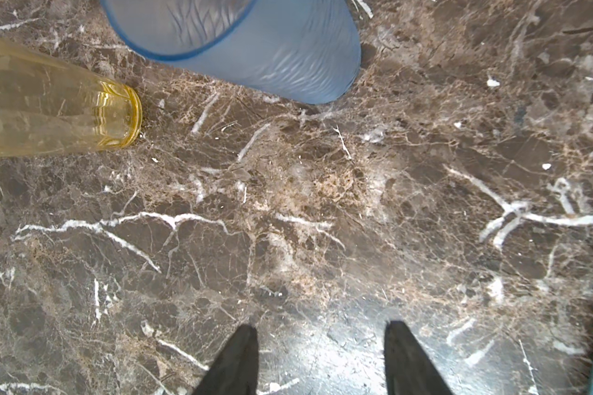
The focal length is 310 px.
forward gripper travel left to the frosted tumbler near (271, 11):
5.2 cm
